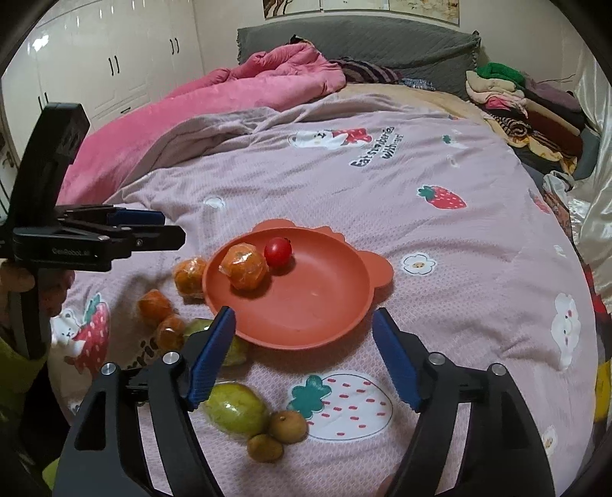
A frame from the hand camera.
The z-distance from the camera to the green fruit located at (233,409) is 5.0 in.
Measured from the camera, the closer of the surface at (407,365) and the pink blanket located at (214,99) is the surface at (407,365).
The distance from the camera to the mauve quilt located at (344,183) is 12.4 in.
Checking the red tomato located at (277,250) against the surface at (316,356), the one with less depth is the surface at (316,356).
Of the surface at (398,71) and the surface at (334,197), the camera is farther from the surface at (398,71).
Relative to the camera, the surface at (310,293) sits at a depth of 8.1 in.
The direct distance between the red tomato located at (277,250) and the green fruit located at (233,409) works out to 5.8 in.
Going straight from the pink blanket located at (214,99) to the mauve quilt located at (344,183) covers 17.5 in.
